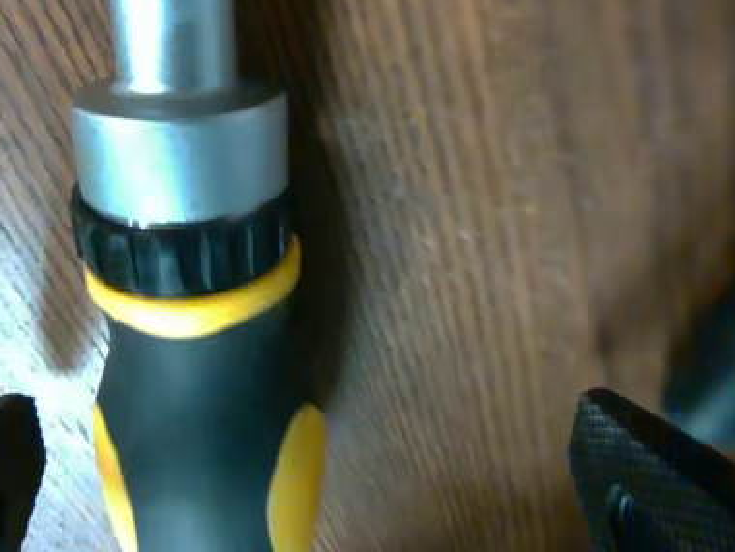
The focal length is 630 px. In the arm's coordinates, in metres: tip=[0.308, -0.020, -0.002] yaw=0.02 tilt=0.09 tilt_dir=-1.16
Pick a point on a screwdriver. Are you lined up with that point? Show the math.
Screwdriver: at (207, 419)
Where the gripper would land: (305, 427)
Gap right in the picture ≈ -0.012 m
Gap up in the picture ≈ 0.020 m
Picture right, in the arm's axes = (cos(yaw), sin(yaw)) = (cos(0.02), sin(0.02)) = (1.000, 0.020)
Picture up, in the arm's axes = (-sin(yaw), cos(yaw)) = (-0.020, 1.000)
Move = gap right × picture right + gap up × picture up = -0.012 × (1.000, 0.020) + 0.020 × (-0.020, 1.000) = (-0.012, 0.020) m
New position = tip + move = (0.308, -0.020) + (-0.012, 0.020) = (0.296, 0.000) m
Length of the move = √((-0.012)² + 0.020²) = 0.023 m
Lined up (within 0.02 m)? 0.023 ≥ 0.02, so no
